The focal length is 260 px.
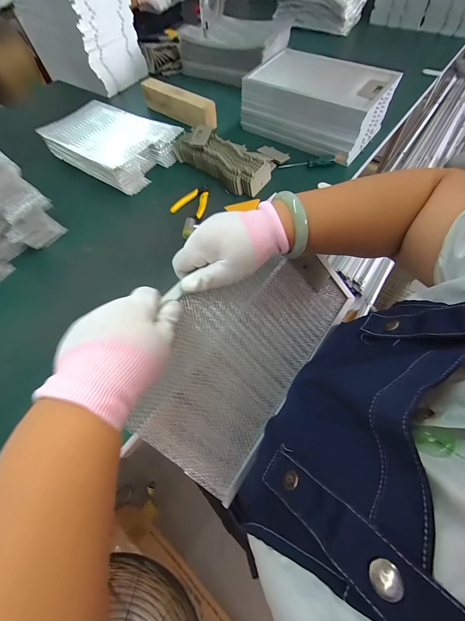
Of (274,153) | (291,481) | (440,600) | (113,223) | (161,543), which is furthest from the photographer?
(161,543)

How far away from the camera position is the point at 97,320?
209 millimetres

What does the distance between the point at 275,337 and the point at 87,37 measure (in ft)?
3.557

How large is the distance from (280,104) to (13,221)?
2.158 ft

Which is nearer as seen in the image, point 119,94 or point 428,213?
point 428,213

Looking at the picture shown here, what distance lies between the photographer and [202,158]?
25.11 inches

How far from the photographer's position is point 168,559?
2.709 ft

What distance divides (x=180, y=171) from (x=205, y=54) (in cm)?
53.1

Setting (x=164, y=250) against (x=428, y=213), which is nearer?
(x=428, y=213)

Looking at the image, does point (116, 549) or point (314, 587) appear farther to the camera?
point (116, 549)

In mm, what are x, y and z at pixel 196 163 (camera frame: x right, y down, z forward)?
(-93, -378, 658)

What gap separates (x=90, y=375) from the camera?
0.171 metres

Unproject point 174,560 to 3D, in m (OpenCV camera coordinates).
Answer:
(-0.188, 0.807, 0.825)

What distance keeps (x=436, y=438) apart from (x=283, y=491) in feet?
0.365

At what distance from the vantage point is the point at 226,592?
79.6 centimetres

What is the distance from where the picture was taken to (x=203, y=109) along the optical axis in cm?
69.9

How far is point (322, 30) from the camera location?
3.482ft

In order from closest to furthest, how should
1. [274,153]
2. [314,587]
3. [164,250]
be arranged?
[314,587] < [164,250] < [274,153]

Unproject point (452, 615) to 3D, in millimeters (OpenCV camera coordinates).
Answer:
(90, 125, 105)

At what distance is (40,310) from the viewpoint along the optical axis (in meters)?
0.501

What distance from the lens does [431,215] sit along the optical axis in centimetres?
25.6

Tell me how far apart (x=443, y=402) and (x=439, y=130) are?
107.3 centimetres

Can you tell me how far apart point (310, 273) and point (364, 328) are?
0.147m
